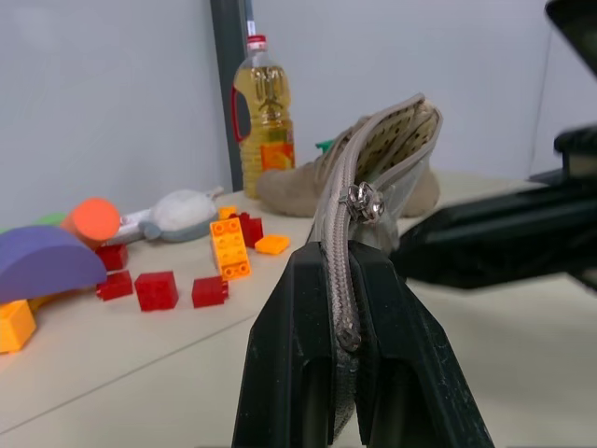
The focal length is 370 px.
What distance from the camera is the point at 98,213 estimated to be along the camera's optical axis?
15.52 inches

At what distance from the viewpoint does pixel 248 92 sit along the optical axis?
1.966 ft

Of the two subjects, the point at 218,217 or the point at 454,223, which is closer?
the point at 454,223

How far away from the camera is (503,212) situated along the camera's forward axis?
11.8 cm

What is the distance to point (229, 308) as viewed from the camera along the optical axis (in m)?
0.330

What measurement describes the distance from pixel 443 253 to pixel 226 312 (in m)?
0.242

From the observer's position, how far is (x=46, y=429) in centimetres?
21.6

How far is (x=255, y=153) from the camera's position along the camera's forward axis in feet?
2.042

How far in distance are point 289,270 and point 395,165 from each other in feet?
0.253

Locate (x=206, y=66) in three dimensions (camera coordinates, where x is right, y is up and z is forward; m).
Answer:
(-0.213, 0.377, 0.860)

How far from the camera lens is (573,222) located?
11.2 cm

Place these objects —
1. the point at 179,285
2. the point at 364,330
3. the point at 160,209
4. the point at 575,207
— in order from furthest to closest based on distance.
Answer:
the point at 160,209, the point at 179,285, the point at 575,207, the point at 364,330

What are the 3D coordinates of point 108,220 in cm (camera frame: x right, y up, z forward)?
(-20.5, 0.7, 39.9)

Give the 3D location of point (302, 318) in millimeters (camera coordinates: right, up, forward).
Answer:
(1, -16, 63)

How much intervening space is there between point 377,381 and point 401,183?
84 millimetres

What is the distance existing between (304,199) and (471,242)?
41.8 centimetres

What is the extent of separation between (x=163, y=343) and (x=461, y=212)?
249 millimetres

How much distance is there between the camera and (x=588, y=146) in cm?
12.4

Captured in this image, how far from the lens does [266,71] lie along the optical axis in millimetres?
595

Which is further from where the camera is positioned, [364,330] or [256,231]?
[256,231]

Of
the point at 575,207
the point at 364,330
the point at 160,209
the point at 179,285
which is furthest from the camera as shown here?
the point at 160,209

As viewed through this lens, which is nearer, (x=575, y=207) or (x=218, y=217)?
(x=575, y=207)
